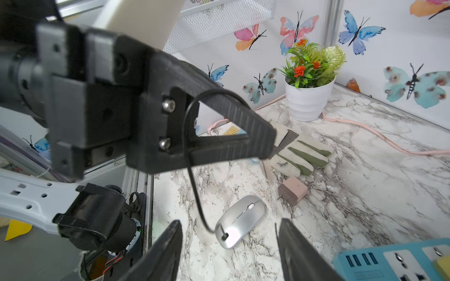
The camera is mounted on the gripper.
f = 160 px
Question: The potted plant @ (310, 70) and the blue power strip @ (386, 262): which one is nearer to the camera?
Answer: The blue power strip is nearer.

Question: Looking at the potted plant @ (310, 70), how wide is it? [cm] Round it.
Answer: Around 13 cm across.

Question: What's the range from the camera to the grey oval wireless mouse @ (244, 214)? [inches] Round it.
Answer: I'd estimate 12 in.

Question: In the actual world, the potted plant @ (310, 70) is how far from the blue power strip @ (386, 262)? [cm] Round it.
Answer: About 36 cm apart.

